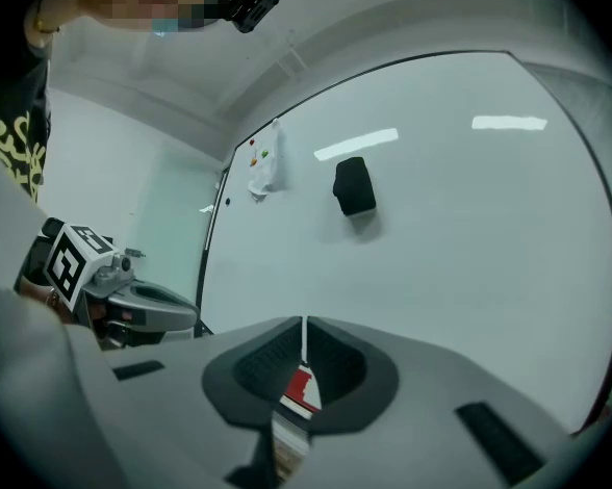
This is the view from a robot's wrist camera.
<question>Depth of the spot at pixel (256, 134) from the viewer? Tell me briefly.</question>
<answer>The estimated depth of the spot at pixel (256, 134) from the camera is 60.5 centimetres.</answer>
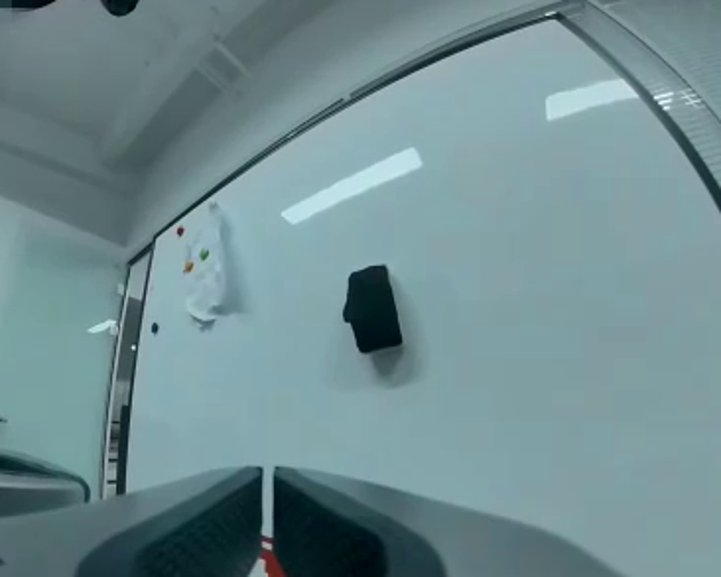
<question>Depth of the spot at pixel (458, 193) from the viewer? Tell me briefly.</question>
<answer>The estimated depth of the spot at pixel (458, 193) from the camera is 40.6 centimetres.</answer>
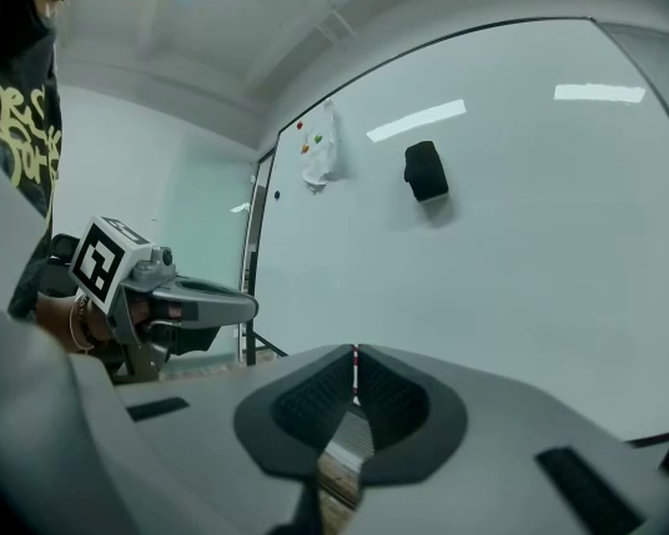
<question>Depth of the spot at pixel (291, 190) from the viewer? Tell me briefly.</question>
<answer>The estimated depth of the spot at pixel (291, 190) from the camera is 59.3 centimetres.</answer>
